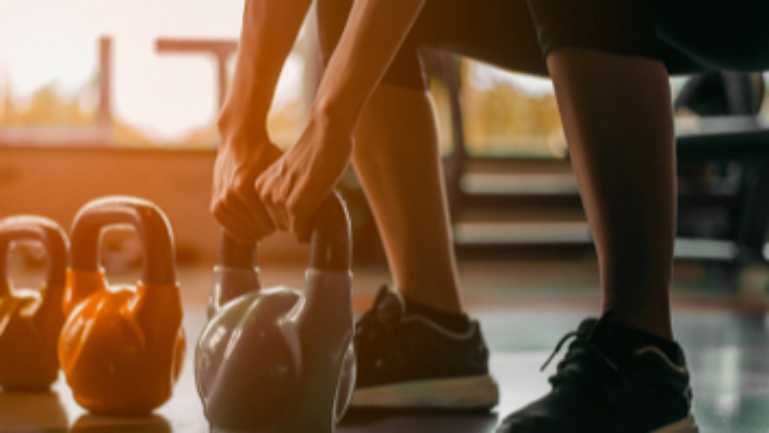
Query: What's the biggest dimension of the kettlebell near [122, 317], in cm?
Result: Roughly 28.1 centimeters
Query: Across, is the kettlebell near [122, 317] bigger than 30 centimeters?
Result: Nope
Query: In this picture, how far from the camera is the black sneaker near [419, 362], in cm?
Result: Roughly 148.3 centimeters
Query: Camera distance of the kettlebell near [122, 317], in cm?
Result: Roughly 139.3 centimeters
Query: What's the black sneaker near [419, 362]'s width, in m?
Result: Roughly 0.120 meters
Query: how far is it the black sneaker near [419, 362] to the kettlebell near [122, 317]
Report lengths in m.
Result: Roughly 0.410 meters
